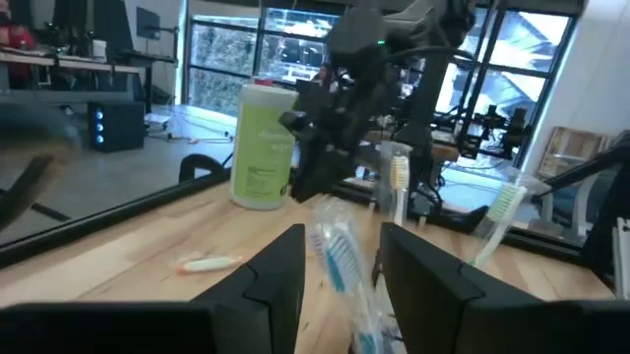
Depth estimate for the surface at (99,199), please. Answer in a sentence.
It's 2.32 meters away.
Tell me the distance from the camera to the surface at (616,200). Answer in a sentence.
I'd estimate 0.55 meters.
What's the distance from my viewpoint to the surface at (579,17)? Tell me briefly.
3.56 meters.
